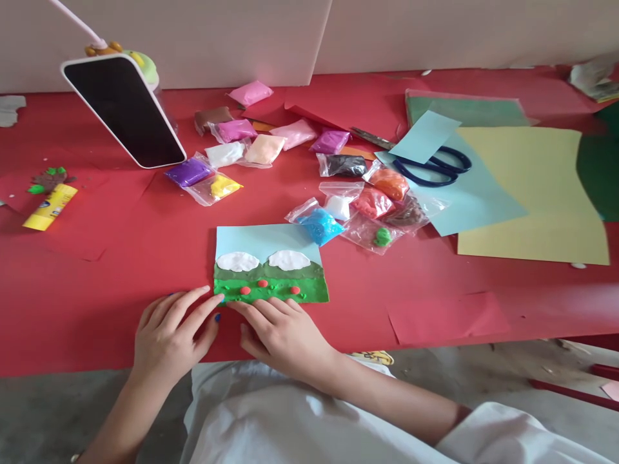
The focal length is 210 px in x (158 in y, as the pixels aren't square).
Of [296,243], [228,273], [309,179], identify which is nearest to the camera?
[228,273]

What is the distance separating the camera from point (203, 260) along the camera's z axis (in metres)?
0.272

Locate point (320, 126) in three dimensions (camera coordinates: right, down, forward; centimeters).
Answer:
(1.7, -24.2, 38.1)

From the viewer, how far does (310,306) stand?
0.277m

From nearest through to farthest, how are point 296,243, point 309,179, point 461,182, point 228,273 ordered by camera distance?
point 228,273 < point 296,243 < point 309,179 < point 461,182

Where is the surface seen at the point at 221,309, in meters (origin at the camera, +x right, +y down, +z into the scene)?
(-0.108, 0.128, 0.241)

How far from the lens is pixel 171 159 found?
299 mm

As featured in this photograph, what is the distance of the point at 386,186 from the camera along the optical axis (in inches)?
13.85

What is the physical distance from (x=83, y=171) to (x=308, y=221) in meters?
0.391

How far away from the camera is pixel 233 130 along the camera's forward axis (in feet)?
1.078

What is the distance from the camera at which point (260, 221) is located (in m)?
0.304

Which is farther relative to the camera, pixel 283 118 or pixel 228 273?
pixel 283 118

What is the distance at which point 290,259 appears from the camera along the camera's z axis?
0.298 metres

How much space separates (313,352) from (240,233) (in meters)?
0.207

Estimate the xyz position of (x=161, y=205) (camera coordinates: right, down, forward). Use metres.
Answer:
(-0.231, -0.057, 0.288)

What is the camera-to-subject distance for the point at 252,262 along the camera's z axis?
28.5 cm

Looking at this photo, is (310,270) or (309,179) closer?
(310,270)

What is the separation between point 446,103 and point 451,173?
0.625 feet

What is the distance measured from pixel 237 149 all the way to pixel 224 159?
0.108 ft

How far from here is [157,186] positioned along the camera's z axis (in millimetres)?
295

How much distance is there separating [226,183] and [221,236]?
0.366 ft

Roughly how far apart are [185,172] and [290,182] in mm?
168

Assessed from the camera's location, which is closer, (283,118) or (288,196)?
(288,196)
